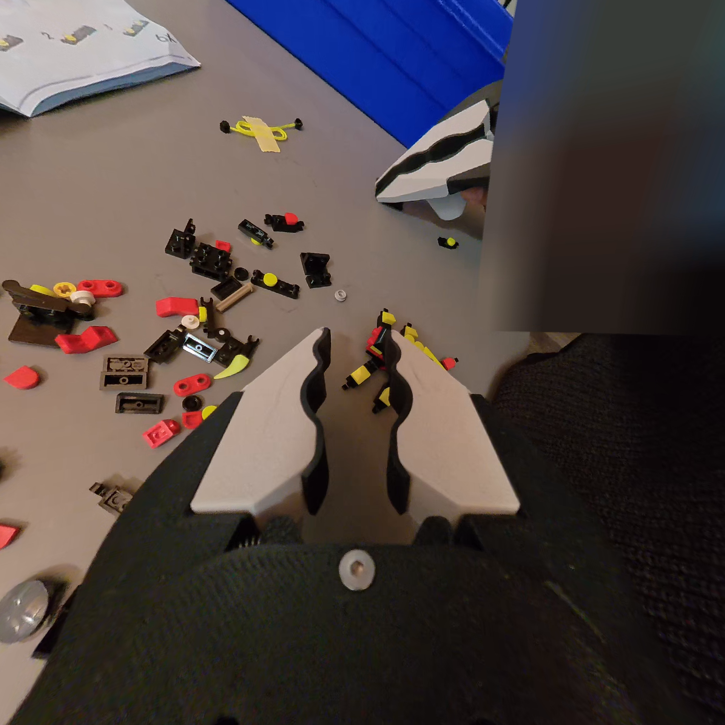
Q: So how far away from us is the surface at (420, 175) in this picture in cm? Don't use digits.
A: twenty-four centimetres
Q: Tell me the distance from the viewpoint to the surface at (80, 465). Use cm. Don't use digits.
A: twelve centimetres
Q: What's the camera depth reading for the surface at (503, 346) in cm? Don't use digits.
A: twenty-eight centimetres
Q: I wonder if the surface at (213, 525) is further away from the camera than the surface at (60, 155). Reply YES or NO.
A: NO
